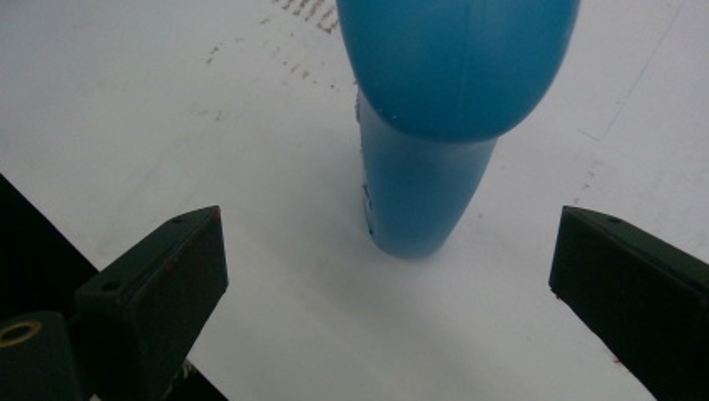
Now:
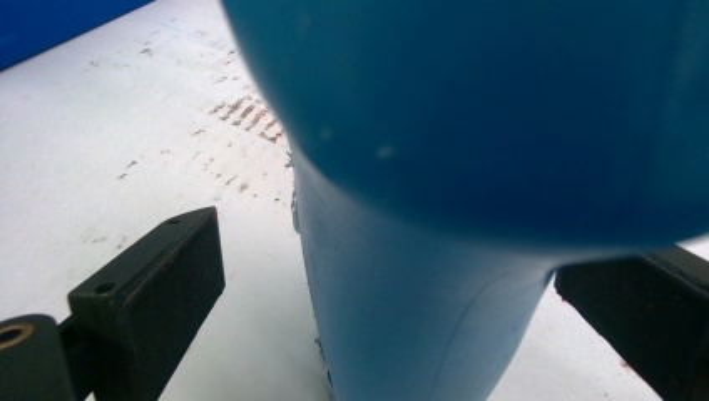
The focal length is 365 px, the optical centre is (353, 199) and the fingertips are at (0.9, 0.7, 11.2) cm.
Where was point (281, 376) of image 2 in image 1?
[337, 208]
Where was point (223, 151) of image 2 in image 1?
[287, 40]
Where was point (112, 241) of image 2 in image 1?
[212, 114]
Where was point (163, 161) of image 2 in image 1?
[239, 48]
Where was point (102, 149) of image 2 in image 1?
[190, 37]
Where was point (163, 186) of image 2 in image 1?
[241, 71]
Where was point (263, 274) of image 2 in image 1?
[323, 144]
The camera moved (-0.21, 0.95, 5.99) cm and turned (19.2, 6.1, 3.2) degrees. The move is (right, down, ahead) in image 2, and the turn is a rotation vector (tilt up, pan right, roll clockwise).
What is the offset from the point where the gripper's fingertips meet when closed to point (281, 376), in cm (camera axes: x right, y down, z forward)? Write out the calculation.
In image 1: (337, 208)
Lens distortion: small, but the point shifts too little to triangulate reliably
Depth ≈ 14.7 cm
Right of the camera = (x - centre x) * depth / focal length = (281 - 353) * 14.7 / 365 = -2.9 cm
Down from the camera = (y - centre y) * depth / focal length = (376 - 199) * 14.7 / 365 = 7.1 cm
From the fingertips = (right, down, depth) - fingertips = (-2.9, 7.1, 14.7) - (0.9, 0.7, 11.2) = (-3.8, 6.4, 3.5) cm
Is that point where the fingertips would close? no
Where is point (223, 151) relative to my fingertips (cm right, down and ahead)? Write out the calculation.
In image 1: (287, 40)
Lens distortion: small
Corrected for the turn = (287, 40) rotated by (-19.2, -6.1, -3.2) degrees = (248, 174)
Disparity in x = 248 - 223 = 25 px
Pixels from centre = 248 - 353 = -105 px
Depth = (focal length * move right - pixels from centre * move ahead) / disparity = (365 * (-0.21) - (-105) * 5.99) / 25 = (-76.65 - (-628.95)) / 25 = 552.3 / 25 = 22.1 cm
Right of the camera ≈ -8.0 cm
Down from the camera ≈ -3.0 cm
From the fingertips = (right, down, depth) - fingertips = (-8.0, -3.0, 22.1) - (0.9, 0.7, 11.2) = (-8.9, -3.7, 10.9) cm
Is that point where the fingertips would close? no
